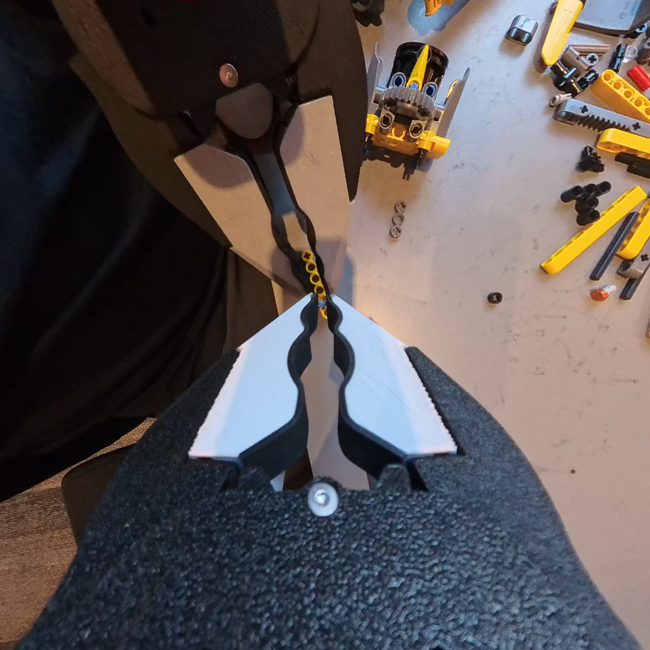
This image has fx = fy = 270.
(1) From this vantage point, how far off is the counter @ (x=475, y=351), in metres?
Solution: ~0.181 metres
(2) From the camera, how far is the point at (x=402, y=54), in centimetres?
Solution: ~14.9 centimetres
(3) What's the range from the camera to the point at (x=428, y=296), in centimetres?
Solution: ~18.1 centimetres
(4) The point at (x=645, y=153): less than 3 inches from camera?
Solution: no
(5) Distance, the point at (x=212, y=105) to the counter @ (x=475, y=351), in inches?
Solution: ~7.4 inches
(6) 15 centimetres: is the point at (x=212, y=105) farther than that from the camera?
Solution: no
